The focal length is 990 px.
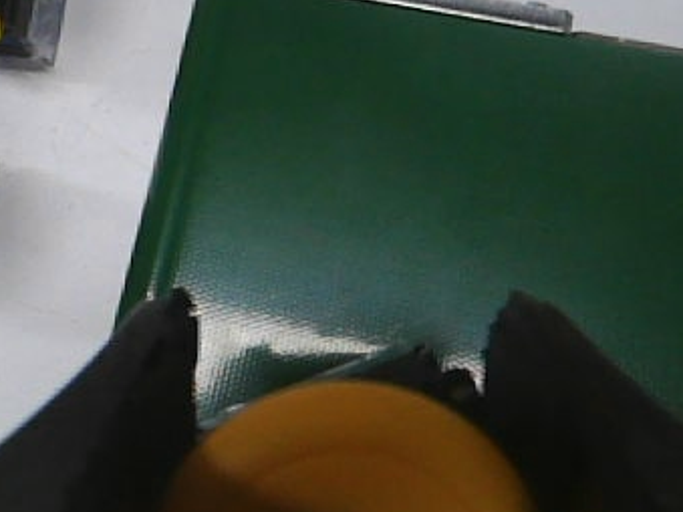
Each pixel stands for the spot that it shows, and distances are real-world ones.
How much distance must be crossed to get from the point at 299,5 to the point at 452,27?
1.25 inches

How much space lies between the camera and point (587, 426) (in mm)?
97

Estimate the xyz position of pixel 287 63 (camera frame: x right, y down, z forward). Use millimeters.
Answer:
(-11, -39, 197)

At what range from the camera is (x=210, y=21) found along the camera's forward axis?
0.656ft

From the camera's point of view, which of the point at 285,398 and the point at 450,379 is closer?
the point at 285,398

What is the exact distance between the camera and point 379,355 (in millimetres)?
187

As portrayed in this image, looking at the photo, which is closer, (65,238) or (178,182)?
(178,182)

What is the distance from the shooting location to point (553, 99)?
19.6 centimetres

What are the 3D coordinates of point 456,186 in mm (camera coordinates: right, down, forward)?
(23, -14, 194)

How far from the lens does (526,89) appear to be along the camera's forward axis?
197 mm

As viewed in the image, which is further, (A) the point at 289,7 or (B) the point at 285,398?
(A) the point at 289,7

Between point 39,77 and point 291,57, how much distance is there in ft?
0.336

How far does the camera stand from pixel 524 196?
0.193 metres

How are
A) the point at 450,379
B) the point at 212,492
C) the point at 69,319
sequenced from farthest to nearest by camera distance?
the point at 69,319
the point at 450,379
the point at 212,492

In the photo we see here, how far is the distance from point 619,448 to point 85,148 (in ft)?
0.673

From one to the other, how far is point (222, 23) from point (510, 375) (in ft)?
0.351

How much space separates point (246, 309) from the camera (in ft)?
0.625

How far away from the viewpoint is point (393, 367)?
0.568ft

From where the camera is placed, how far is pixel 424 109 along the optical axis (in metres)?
0.196

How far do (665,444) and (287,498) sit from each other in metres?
0.037

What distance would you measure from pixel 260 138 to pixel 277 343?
40mm

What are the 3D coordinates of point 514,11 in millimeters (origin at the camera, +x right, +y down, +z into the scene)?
(36, -50, 198)

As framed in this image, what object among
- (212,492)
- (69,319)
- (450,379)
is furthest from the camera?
(69,319)
